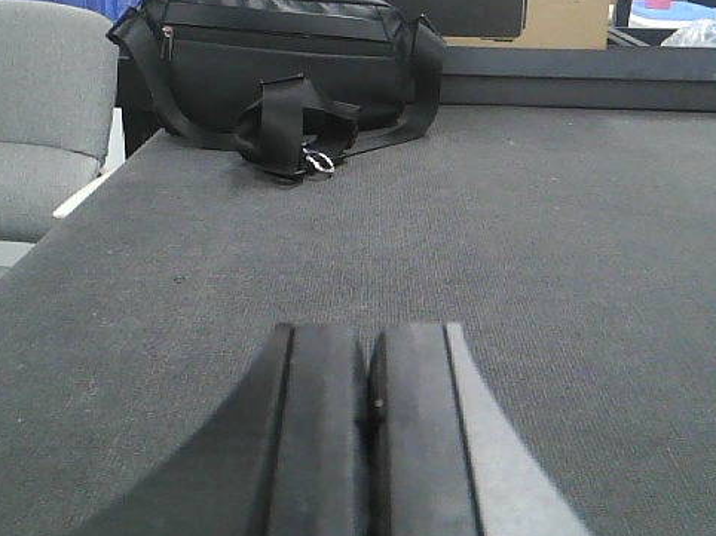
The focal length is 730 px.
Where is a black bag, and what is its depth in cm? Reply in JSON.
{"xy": [250, 69], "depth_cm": 77.5}
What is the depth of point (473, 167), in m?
0.708
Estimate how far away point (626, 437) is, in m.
0.332
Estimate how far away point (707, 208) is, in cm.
61.2
